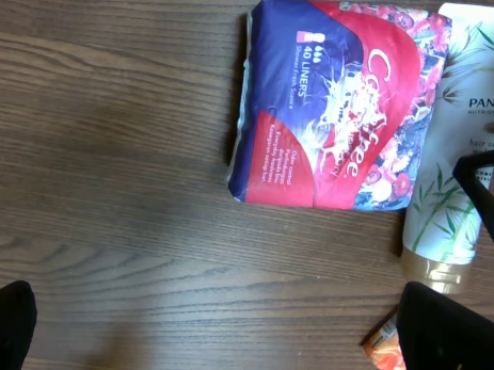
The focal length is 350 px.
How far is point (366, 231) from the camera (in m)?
0.304
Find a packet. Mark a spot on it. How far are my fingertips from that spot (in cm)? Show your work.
Where the fingertips would meet: pixel (206, 301), depth ≈ 9.5 cm
Packet: pixel (345, 61), depth ≈ 20.8 cm
Ahead = object depth - fingertip depth = 20.8 - 9.5 = 11.3 cm
Right of the fingertips ≈ 8.3 cm
Down from the fingertips ≈ -10.5 cm
Total distance = sqrt(ahead^2 + right^2 + down^2) = sqrt(11.3^2 + 8.3^2 + (-10.5)^2) = 17.5 cm
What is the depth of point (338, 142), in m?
0.221
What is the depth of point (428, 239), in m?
0.273
